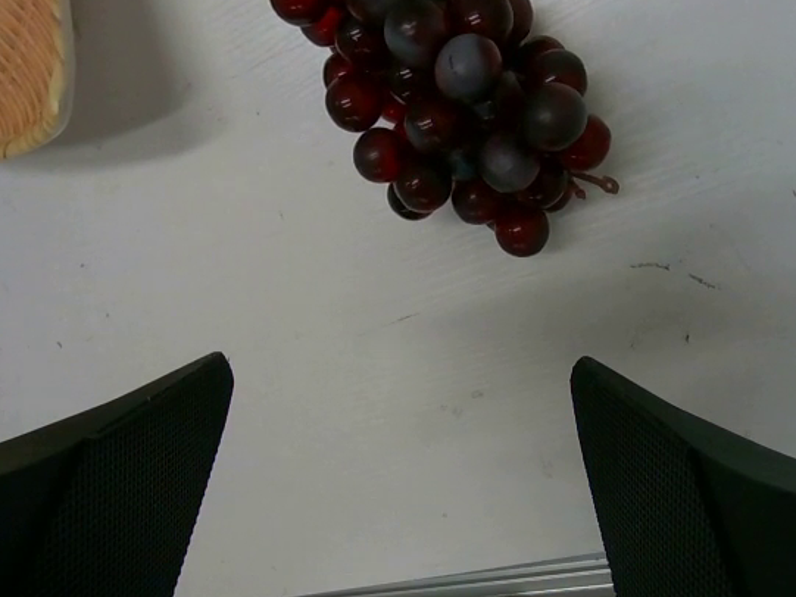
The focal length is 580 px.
I need to move sideways to line up with the shallow tan woven fruit bowl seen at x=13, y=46, and the move is 178 mm left.
Depth-wise, along the approach, the shallow tan woven fruit bowl lies in front of the fingers by 167 mm.
